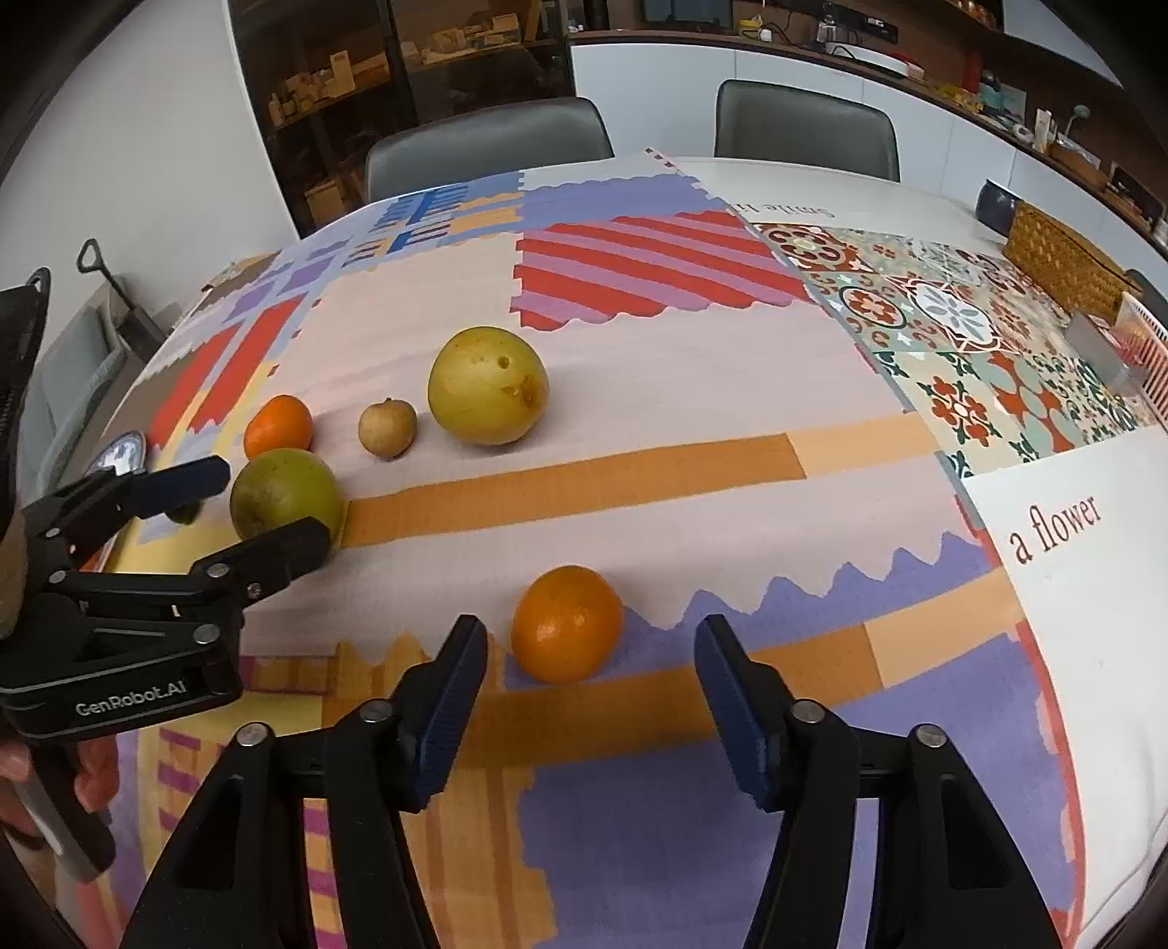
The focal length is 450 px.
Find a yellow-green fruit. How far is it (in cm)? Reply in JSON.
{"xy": [488, 380], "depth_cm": 15.6}
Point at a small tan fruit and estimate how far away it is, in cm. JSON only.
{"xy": [387, 426], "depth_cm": 17.7}
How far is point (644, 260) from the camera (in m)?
0.278
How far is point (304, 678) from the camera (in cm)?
13.6
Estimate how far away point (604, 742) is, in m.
0.121
